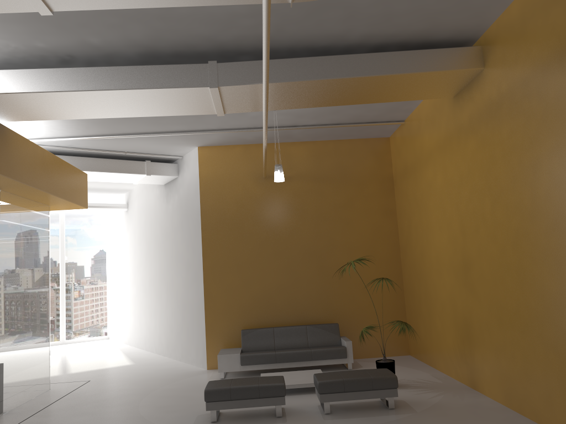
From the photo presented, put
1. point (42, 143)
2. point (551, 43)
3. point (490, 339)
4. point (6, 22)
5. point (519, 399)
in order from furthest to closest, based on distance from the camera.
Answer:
point (42, 143) > point (490, 339) > point (519, 399) > point (6, 22) > point (551, 43)

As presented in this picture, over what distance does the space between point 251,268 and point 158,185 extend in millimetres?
3900

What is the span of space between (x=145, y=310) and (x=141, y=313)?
374 millimetres

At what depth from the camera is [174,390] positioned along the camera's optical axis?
795 cm

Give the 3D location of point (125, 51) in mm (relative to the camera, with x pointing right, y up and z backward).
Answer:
(-1873, 1912, -5838)

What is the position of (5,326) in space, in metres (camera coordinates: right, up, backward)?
(-4.12, -1.70, -7.29)

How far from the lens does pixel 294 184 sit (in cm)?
1015

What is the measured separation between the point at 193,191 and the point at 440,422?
21.9ft

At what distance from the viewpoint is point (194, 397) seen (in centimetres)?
738

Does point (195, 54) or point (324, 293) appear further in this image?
point (324, 293)

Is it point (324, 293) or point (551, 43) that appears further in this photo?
point (324, 293)

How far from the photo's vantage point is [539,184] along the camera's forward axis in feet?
16.2

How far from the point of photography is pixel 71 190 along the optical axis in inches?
349

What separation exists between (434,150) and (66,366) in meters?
9.25

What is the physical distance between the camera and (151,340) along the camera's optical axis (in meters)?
12.6

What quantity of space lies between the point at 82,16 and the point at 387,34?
3399 mm

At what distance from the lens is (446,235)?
7.50m

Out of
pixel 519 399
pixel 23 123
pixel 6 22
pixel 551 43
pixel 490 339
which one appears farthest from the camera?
pixel 23 123

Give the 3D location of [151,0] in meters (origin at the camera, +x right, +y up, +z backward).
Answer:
(-1.11, 1.79, -4.13)

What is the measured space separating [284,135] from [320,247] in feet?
7.78

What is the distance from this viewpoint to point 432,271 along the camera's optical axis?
8223mm

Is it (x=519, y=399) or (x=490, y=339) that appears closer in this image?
(x=519, y=399)

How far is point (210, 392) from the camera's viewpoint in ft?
19.8
